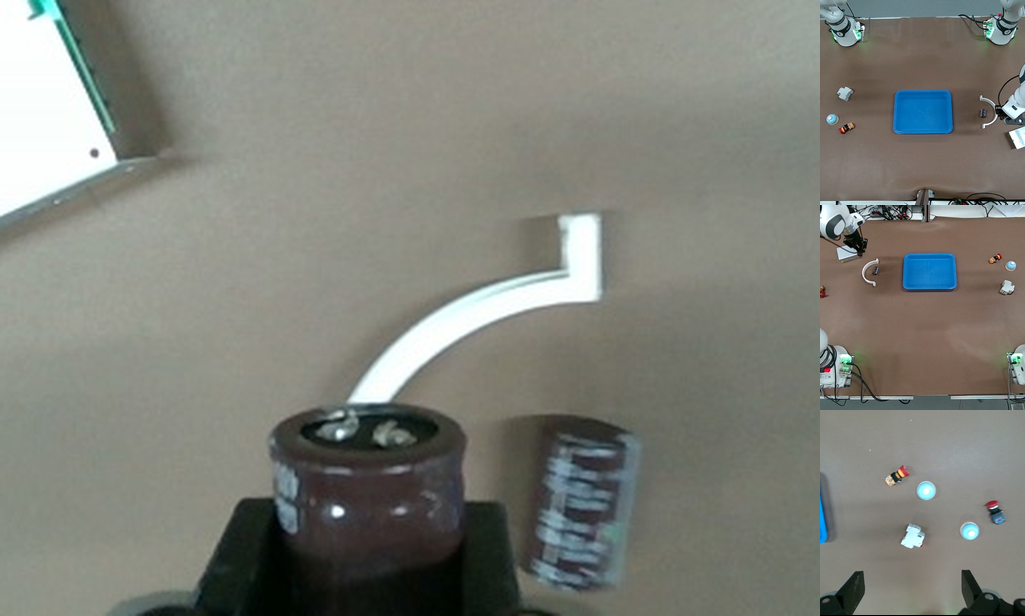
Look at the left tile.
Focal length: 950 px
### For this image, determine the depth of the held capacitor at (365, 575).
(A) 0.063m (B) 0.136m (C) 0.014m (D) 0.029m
(B) 0.136m

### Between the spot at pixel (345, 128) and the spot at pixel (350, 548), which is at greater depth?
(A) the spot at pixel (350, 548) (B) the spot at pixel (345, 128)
(B) the spot at pixel (345, 128)

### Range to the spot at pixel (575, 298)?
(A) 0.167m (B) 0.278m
(B) 0.278m

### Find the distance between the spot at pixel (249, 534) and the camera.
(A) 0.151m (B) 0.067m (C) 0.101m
(A) 0.151m

